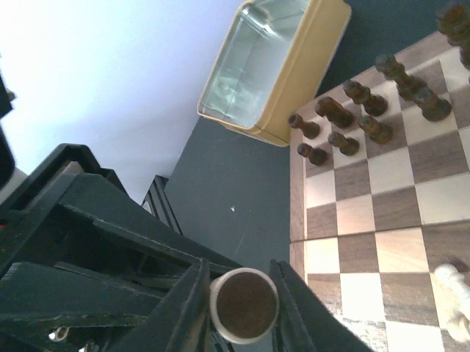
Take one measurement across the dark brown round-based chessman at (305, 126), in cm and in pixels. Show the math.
Real size ≈ 3.2 cm
Edge pixels: (290, 116), (317, 134)
Size in the image = √((317 − 290)² + (134 − 116)²) = 32 px
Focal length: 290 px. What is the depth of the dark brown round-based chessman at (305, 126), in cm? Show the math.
Distance from the camera = focal length × real size / size in the image = 290 × 3.2 / 32 = 29.0 cm
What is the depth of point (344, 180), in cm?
23.9
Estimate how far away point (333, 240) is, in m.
0.23
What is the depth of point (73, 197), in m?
0.11
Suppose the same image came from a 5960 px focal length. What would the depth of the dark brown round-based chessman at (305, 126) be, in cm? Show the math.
Distance from the camera = focal length × real size / size in the image = 5960 × 3.2 / 32 = 596.0 cm
